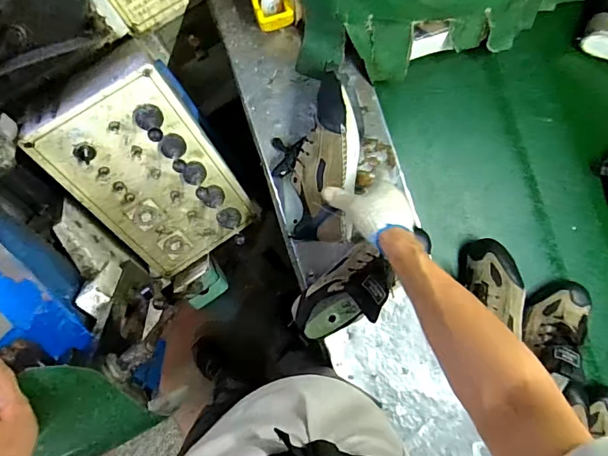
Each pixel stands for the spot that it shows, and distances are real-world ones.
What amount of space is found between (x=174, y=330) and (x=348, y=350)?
81.7cm

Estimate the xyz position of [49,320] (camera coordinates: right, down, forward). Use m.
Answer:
(-0.409, 0.150, 0.749)

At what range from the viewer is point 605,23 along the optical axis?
2.552ft

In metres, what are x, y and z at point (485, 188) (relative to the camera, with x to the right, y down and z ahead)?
(0.354, -0.077, 0.828)

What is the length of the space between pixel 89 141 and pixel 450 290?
56.5cm

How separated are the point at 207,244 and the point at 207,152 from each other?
0.608 feet

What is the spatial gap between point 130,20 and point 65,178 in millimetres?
330

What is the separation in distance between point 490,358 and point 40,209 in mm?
703

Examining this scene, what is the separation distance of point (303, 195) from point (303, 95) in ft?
0.638

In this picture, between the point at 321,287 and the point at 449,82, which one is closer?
the point at 321,287

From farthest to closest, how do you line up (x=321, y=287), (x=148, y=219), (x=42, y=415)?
(x=148, y=219) → (x=321, y=287) → (x=42, y=415)

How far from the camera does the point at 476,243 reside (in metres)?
0.796

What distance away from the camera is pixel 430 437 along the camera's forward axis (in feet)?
2.496

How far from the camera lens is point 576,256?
0.817 meters

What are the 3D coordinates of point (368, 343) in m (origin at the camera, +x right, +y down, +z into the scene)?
(0.116, 0.205, 0.773)

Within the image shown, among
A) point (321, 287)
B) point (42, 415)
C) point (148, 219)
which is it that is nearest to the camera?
point (42, 415)

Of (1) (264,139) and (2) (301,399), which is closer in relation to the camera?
(2) (301,399)

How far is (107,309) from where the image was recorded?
0.623 meters

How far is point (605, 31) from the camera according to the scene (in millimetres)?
778

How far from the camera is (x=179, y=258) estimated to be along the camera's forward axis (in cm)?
84.7

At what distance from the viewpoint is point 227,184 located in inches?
32.45

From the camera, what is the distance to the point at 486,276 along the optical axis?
0.745 m
